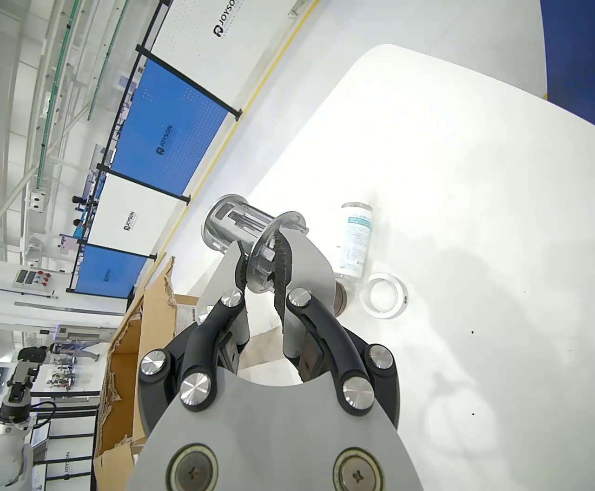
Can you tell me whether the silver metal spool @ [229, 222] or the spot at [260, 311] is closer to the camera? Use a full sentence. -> In the depth comparison of the silver metal spool @ [229, 222] and the spot at [260, 311], the closer one is the silver metal spool @ [229, 222].
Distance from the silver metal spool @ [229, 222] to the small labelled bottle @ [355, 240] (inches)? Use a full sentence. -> Measured in 3D, the distance from the small labelled bottle @ [355, 240] to the silver metal spool @ [229, 222] is 6.2 inches.
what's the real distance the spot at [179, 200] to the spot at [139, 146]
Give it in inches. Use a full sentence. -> The spot at [179, 200] and the spot at [139, 146] are 33.3 inches apart.
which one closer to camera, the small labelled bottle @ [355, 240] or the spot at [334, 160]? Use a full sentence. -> In the comparison between the small labelled bottle @ [355, 240] and the spot at [334, 160], the closer to the camera is the small labelled bottle @ [355, 240].
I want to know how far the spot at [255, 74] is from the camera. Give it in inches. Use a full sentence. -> Looking through the camera, the spot at [255, 74] is about 93.6 inches away.
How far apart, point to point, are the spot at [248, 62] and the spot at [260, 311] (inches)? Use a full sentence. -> The distance separating the spot at [248, 62] and the spot at [260, 311] is roughly 108.1 inches.
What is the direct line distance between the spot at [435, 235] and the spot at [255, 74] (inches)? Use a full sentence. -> A string stretched from the spot at [435, 235] to the spot at [255, 74] would measure 111.7 inches.
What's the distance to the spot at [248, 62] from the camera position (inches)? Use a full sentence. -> Seen from the camera, the spot at [248, 62] lies at a depth of 89.6 inches.
